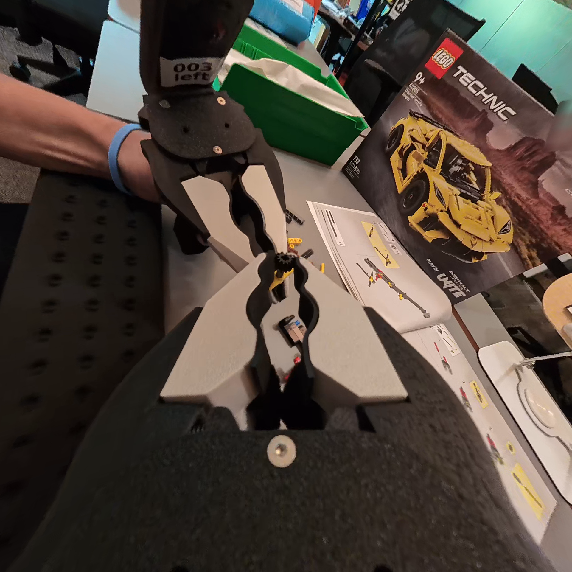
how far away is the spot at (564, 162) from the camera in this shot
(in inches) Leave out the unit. 13.0
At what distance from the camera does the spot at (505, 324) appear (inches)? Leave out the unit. 83.7
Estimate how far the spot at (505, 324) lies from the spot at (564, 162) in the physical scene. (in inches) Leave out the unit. 95.9
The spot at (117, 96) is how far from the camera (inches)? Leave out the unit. 13.6
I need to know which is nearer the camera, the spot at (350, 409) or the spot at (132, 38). spot at (350, 409)
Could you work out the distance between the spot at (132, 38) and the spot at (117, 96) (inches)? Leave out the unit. 8.3
